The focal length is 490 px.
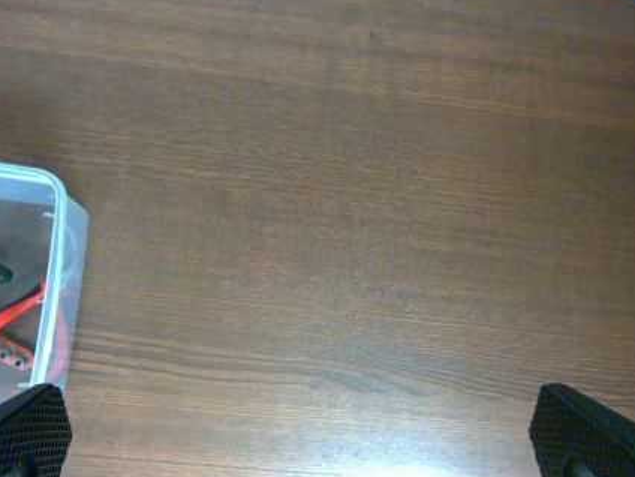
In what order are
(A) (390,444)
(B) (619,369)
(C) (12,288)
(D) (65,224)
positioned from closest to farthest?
(D) (65,224) < (C) (12,288) < (A) (390,444) < (B) (619,369)

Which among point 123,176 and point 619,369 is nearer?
point 123,176

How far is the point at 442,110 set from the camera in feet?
1.58

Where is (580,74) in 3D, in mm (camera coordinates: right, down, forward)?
(273, -171, 513)

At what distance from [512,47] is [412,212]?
0.21 meters

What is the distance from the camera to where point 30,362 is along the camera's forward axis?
392 millimetres

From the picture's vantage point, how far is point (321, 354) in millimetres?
437

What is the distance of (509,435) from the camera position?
46.2 centimetres

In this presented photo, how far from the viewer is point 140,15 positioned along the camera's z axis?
436 millimetres

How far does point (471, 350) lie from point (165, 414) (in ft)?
0.92

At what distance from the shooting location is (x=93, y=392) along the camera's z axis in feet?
1.31

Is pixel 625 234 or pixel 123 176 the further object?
pixel 625 234

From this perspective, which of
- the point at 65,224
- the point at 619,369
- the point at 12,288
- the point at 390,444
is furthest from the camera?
the point at 619,369

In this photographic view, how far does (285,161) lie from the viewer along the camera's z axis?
44.8 cm

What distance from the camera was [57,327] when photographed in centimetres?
34.0

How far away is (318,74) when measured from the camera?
0.46 m

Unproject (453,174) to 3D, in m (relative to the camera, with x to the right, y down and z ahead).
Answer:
(0.131, -0.062, 0.476)

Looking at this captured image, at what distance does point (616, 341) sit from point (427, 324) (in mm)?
196

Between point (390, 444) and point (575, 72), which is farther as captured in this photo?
point (575, 72)

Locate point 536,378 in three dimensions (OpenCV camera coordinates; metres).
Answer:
(0.208, 0.133, 0.472)

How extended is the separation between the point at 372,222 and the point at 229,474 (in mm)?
254

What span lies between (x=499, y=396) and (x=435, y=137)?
0.829ft

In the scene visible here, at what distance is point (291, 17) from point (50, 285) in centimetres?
32.4
